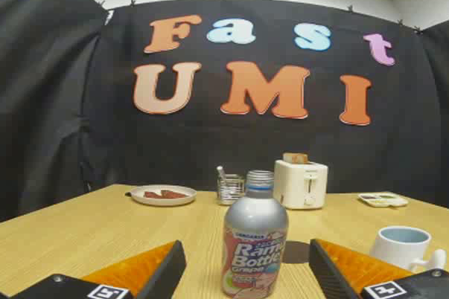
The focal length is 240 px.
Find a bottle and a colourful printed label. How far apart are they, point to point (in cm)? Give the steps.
Bottle: pixel (257, 218), depth: about 19.8 cm
Colourful printed label: pixel (253, 249), depth: about 19.6 cm
Offset in the image plane: about 3.2 cm
Depth offset = 19.8 - 19.6 = 0.2 cm
Distance = sqrt(offset in the image plane^2 + depth offset^2) = sqrt(3.2^2 + 0.2^2) = 3.2 cm
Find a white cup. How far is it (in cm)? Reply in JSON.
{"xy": [396, 245], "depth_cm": 18.8}
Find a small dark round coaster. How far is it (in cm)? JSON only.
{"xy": [296, 249], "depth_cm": 35.5}
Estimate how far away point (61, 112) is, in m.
0.794
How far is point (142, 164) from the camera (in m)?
0.867
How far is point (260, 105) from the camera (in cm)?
84.4
